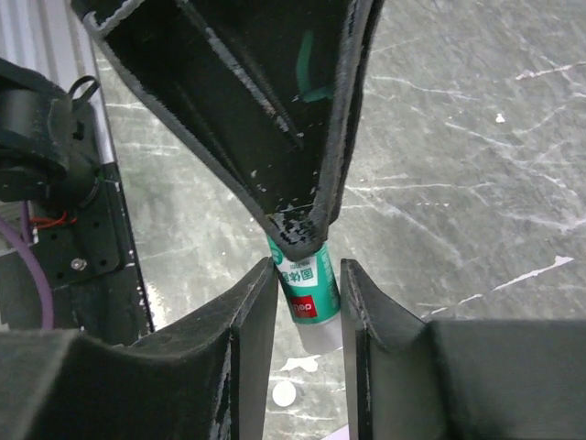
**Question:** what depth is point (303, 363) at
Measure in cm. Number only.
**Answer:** 37.7

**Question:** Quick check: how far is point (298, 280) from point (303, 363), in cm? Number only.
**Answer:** 26.8

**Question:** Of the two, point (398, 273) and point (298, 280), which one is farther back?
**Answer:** point (398, 273)

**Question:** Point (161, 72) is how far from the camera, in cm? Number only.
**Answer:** 10.3

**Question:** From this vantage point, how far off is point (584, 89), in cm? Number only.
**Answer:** 47.0

